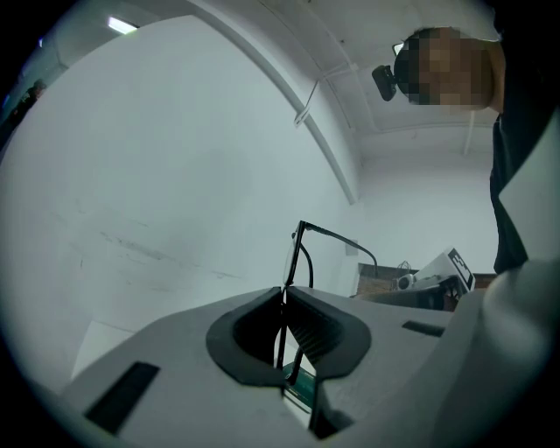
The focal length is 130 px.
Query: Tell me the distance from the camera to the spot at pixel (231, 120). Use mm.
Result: The estimated depth of the spot at pixel (231, 120) from the camera is 438 mm.
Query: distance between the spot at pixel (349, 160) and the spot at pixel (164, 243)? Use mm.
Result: Taking depth into account, the spot at pixel (349, 160) and the spot at pixel (164, 243) are 1772 mm apart.
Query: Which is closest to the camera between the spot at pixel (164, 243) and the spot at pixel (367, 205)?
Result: Out of the spot at pixel (164, 243) and the spot at pixel (367, 205), closest to the camera is the spot at pixel (164, 243).
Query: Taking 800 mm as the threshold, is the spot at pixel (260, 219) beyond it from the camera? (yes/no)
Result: no
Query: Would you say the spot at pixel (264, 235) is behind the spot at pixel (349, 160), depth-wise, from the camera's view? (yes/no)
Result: no
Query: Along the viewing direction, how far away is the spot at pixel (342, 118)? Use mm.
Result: The spot at pixel (342, 118) sits 1304 mm from the camera.
